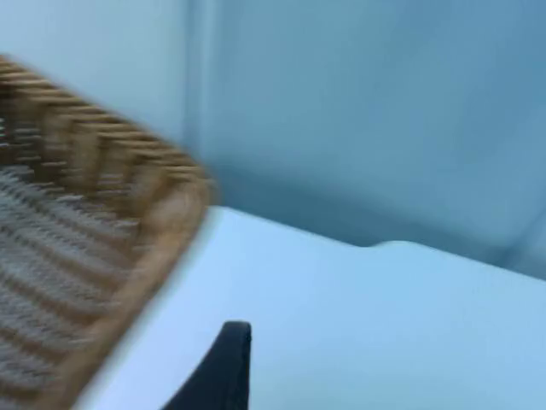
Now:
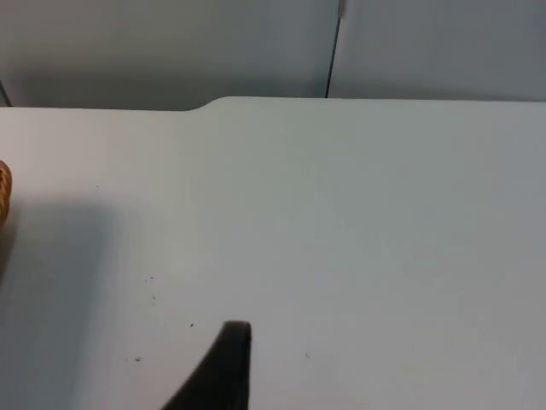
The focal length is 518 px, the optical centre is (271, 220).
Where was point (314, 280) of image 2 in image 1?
out of view
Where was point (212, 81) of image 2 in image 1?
[401, 218]
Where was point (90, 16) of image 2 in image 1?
[306, 134]
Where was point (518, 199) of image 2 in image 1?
out of view
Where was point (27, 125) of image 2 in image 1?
[214, 223]
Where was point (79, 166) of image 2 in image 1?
[255, 286]
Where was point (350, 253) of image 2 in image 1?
out of view
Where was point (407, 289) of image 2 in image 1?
out of view
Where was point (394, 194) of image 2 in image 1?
out of view
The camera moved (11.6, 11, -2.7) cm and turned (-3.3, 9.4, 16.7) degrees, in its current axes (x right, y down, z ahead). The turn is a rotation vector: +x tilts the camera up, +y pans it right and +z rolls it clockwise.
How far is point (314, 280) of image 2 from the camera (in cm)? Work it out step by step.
Same point in image 1: out of view, so can't triangulate
Depth ≈ 47.4 cm
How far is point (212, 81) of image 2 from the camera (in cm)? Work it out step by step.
Same point in image 1: (401, 218)
Lens distortion: small
With the camera's turn undone = (401, 218) rotated by (3.3, -9.4, -16.7) degrees = (305, 165)
Shift in x = 305 − 212 = 93 px
Pixels from centre = 305 − 271 = 34 px
Depth = (focal length × move right − pixels from centre × move ahead) ÷ shift = (518 × 11.6 − 34 × (-2.7)) ÷ 93 = (6008.8 − (-91.8)) ÷ 93 = 6100.6 ÷ 93 = 65.6 cm
